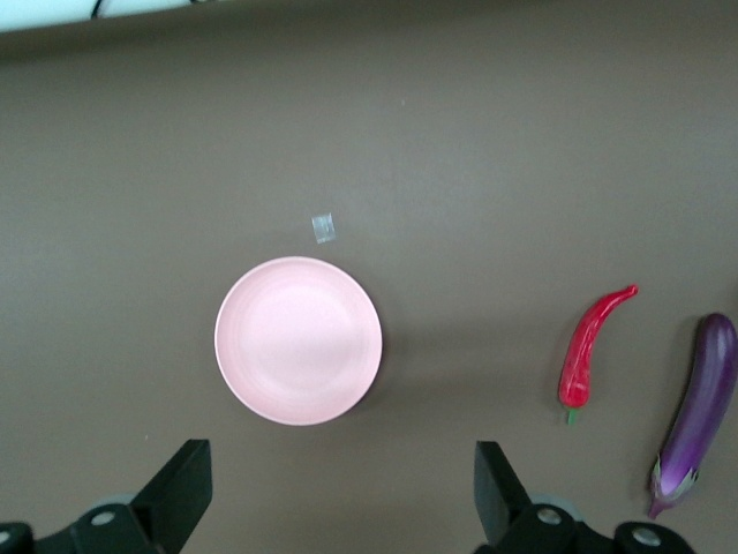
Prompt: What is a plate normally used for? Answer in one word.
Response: Serving

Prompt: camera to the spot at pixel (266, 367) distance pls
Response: approximately 54.5 cm

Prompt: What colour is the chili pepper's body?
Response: The chili pepper's body is red.

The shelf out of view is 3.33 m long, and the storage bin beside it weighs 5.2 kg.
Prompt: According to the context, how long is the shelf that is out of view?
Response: 3.33 m

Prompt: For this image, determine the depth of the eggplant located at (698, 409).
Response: approximately 49.3 cm

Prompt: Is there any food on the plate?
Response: No, the plate is empty.

